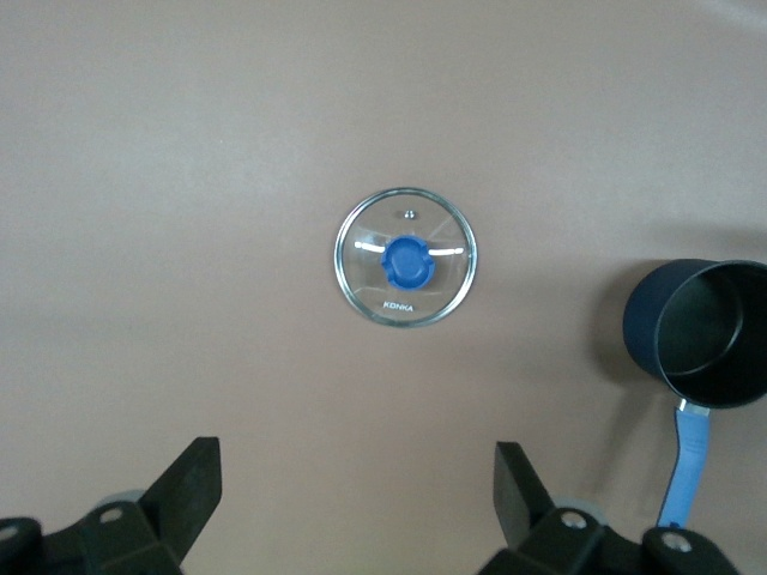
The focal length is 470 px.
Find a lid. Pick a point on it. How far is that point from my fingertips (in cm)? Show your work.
Where the fingertips would meet: at (358, 468), depth ≈ 16.4 cm
Lid: at (405, 256), depth ≈ 51.6 cm
Forward = object depth − fingertip depth = 51.6 − 16.4 = 35.2 cm
Right of the fingertips ≈ 3.1 cm
Down from the fingertips ≈ -10.2 cm
Distance = √(forward² + right² + down²) = √(35.2² + 3.1² + (-10.2)²) = 36.8 cm
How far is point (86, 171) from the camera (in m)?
0.554
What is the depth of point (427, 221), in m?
0.567
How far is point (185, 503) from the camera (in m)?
0.124
